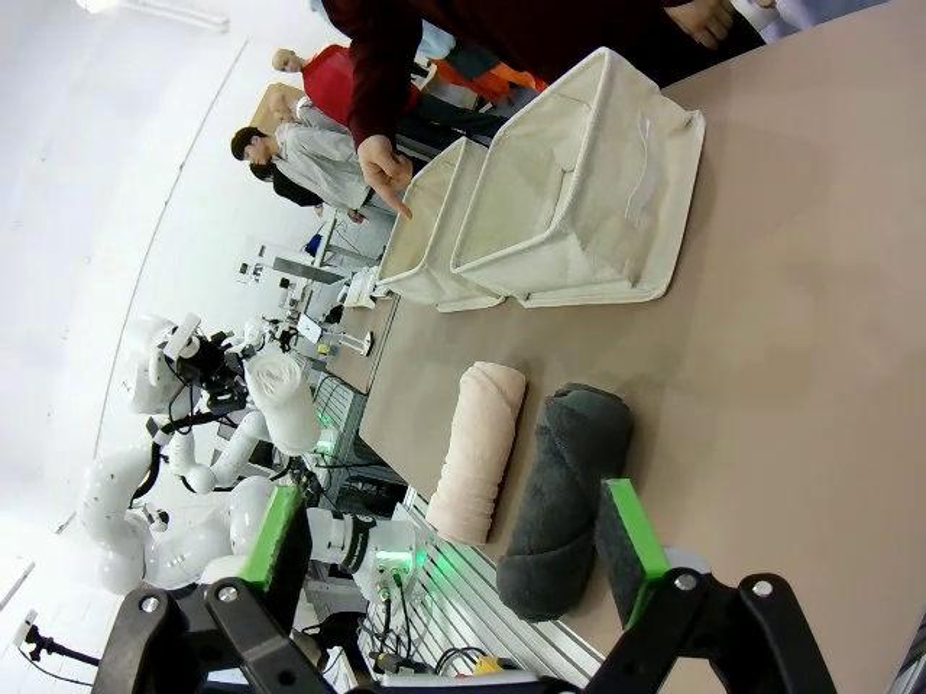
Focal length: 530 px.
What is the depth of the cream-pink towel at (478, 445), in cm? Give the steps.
Physical size ≈ 21.4 cm
Opposite edges: (454, 540), (499, 364)
Size in the image = √((499 − 454)² + (540 − 364)²) = 182 px
Depth = focal length × physical size ÷ size in the image = 530 × 21.4 ÷ 182 = 62.3 cm
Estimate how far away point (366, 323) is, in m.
2.558
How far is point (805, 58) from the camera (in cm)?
35.5
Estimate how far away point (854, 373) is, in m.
0.272
